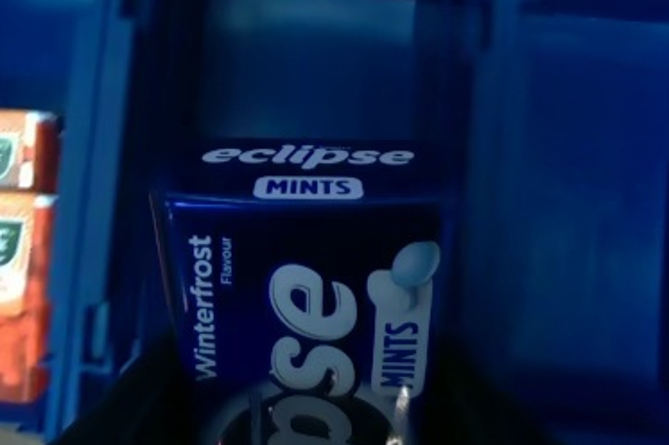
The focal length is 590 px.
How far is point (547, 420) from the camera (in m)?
0.196
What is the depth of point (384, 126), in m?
0.222
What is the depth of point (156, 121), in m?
0.169
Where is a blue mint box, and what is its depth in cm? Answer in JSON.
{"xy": [296, 302], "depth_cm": 6.5}
